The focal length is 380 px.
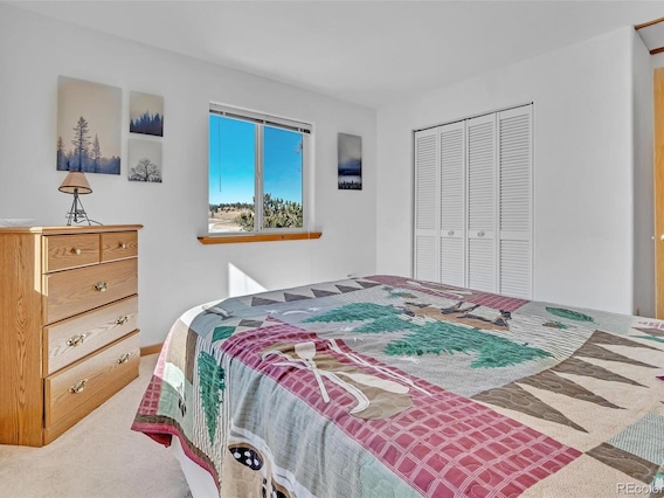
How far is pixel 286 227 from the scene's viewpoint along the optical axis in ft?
13.5

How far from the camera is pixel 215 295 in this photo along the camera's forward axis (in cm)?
346

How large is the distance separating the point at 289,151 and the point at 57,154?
7.02ft

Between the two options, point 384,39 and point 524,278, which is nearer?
point 384,39

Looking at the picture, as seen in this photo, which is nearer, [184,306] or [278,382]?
[278,382]

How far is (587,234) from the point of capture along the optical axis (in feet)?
10.2

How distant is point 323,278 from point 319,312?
2711 mm

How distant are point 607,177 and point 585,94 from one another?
0.70 m

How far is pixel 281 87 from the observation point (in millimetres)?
3868

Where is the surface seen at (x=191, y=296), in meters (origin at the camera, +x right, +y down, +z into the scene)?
(-1.24, 0.41, 3.29)

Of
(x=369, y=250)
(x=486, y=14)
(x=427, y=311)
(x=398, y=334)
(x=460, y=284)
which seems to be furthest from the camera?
(x=369, y=250)

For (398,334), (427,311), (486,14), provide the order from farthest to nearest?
(486,14)
(427,311)
(398,334)

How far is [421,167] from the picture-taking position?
174 inches

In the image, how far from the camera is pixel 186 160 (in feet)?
10.7

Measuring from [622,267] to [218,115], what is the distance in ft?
11.6

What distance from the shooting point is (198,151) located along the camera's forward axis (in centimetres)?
333

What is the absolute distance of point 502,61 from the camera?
3475 mm

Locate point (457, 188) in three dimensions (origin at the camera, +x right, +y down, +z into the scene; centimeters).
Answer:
(131, -63, 406)

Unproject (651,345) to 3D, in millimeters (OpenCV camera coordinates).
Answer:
(991, 300, 1225)

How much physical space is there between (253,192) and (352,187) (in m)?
1.31

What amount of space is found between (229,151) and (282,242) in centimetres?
104

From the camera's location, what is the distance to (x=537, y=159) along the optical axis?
3.41m

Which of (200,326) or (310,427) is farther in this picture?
(200,326)
